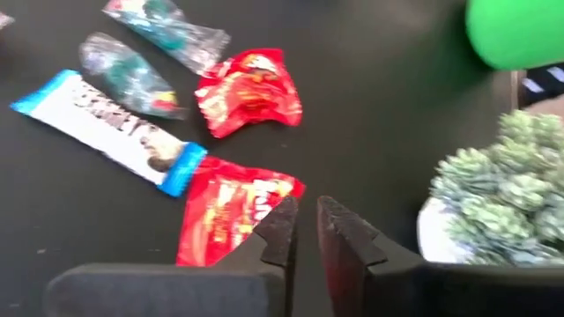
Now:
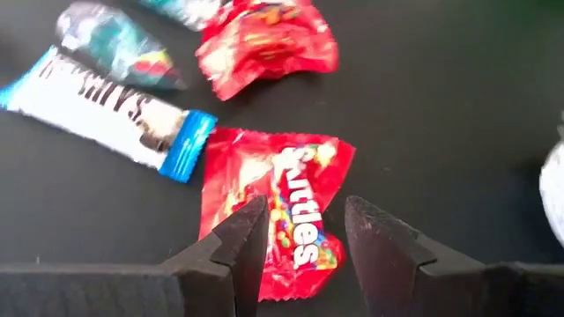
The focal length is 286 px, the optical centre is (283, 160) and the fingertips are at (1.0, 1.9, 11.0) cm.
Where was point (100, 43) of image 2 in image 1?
[118, 75]
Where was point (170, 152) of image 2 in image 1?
[169, 173]
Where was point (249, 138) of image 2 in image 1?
[229, 168]
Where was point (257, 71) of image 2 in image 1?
[243, 119]
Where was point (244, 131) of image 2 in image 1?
[226, 162]
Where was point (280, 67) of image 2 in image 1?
[258, 116]
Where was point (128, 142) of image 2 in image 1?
[136, 161]
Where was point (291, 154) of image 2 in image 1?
[260, 185]
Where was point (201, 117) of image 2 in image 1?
[196, 148]
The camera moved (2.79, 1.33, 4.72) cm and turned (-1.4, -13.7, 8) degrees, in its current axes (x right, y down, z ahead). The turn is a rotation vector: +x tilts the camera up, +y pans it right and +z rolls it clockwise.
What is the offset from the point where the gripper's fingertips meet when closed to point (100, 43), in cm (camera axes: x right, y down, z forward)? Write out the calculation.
In image 1: (118, 75)
Lens distortion: small
Without the rotation = (118, 75) rotated by (1.4, 13.7, -8) degrees = (189, 94)
Shift in x = 189 - 100 = 89 px
Pixels from centre = 189 - 283 = -94 px
Depth = (focal length × move right - pixels from centre × move ahead) / shift = (286 × 2.79 - (-94) × 4.72) / 89 = (797.94 - (-443.68)) / 89 = 1241.62 / 89 = 14.0 cm
Right of the camera ≈ -9.2 cm
Down from the camera ≈ -5.8 cm
Offset = (right, down, depth) - fingertips = (-9.2, -5.8, 14.0) - (1.0, 1.9, 11.0) = (-10.2, -7.7, 3.0) cm
Between the fingers? no
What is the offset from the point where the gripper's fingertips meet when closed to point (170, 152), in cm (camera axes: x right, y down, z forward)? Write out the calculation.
In image 1: (169, 173)
Lens distortion: small
Without the rotation = (169, 173) rotated by (1.4, 13.7, -8) degrees = (245, 176)
Shift in x = 245 - 170 = 75 px
Pixels from centre = 245 - 283 = -38 px
Depth = (focal length × move right - pixels from centre × move ahead) / shift = (286 × 2.79 - (-38) × 4.72) / 75 = (797.94 - (-179.36)) / 75 = 977.3 / 75 = 13.0 cm
Right of the camera = (x - centre x) × depth / focal length = (170 - 283) × 13.0 / 286 = -5.1 cm
Down from the camera = (y - centre y) × depth / focal length = (152 - 160) × 13.0 / 286 = -0.4 cm
Offset = (right, down, depth) - fingertips = (-5.1, -0.4, 13.0) - (1.0, 1.9, 11.0) = (-6.1, -2.3, 2.0) cm
Between the fingers? no
